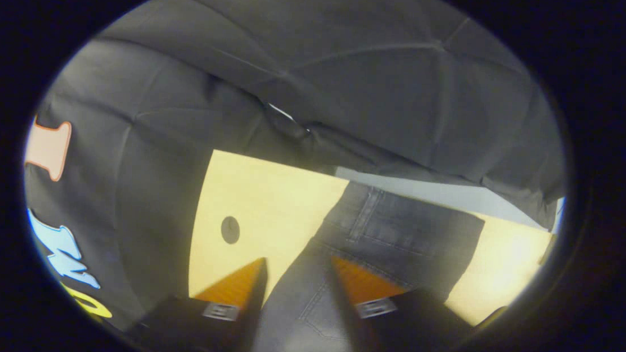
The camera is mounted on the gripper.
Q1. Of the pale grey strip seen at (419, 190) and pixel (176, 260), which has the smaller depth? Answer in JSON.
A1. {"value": "pixel (176, 260)"}

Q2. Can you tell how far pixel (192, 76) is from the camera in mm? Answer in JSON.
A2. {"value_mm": 296}

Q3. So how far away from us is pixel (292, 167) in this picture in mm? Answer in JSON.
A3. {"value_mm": 254}

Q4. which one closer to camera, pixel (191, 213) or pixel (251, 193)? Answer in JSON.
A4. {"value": "pixel (251, 193)"}

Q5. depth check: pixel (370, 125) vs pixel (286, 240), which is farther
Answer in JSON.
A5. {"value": "pixel (370, 125)"}

